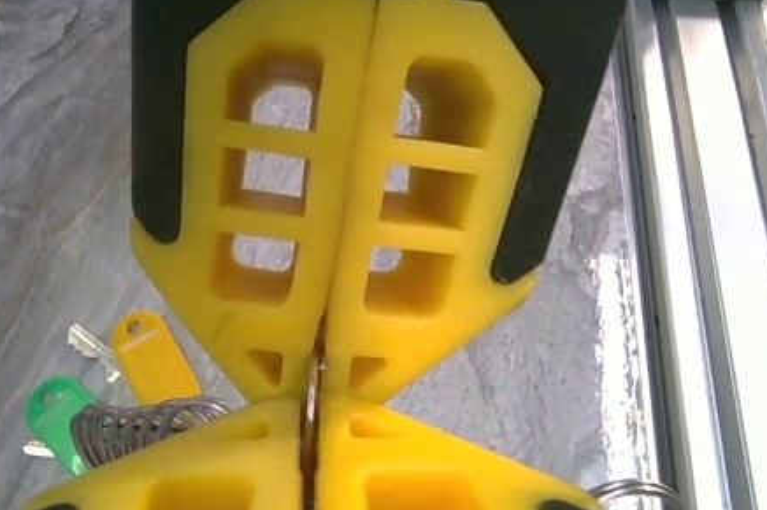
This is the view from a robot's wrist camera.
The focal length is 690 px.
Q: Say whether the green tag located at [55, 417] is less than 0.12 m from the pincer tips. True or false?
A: false
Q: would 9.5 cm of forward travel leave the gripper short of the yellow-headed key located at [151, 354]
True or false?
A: true
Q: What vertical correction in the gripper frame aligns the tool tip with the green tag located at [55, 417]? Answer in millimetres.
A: You'd move 113 mm down.
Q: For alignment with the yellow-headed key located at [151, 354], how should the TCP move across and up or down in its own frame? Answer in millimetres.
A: Go 56 mm left and 98 mm down.
